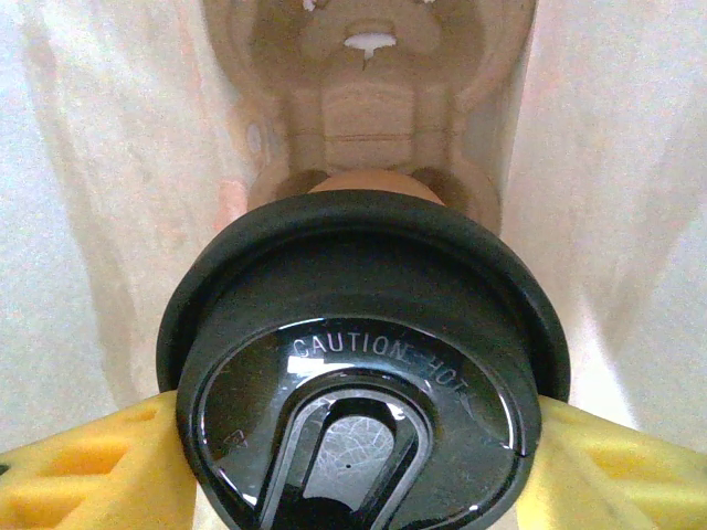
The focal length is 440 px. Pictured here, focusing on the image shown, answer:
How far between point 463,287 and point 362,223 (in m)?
0.022

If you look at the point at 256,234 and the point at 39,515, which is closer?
the point at 39,515

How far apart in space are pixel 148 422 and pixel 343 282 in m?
0.044

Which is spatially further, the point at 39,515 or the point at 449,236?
the point at 449,236

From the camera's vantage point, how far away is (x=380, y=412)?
0.078 m

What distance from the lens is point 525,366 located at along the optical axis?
0.079 m

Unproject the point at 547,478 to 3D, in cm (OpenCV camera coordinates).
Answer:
(3.5, 3.8, 7.7)

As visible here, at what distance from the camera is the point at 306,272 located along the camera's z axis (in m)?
0.077

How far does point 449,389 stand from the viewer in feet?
0.249

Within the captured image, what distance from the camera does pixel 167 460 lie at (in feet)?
0.253

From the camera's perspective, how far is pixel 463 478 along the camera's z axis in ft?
0.271

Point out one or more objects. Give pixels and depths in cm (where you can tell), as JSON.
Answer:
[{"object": "takeout coffee", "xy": [359, 331], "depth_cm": 7.2}, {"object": "pulp carrier", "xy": [365, 88]}]

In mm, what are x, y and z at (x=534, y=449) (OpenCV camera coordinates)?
(34, 34, 80)

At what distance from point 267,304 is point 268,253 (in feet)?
0.047

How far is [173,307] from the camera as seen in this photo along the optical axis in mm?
89

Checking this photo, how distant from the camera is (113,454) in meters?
0.071

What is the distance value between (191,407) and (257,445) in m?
0.014
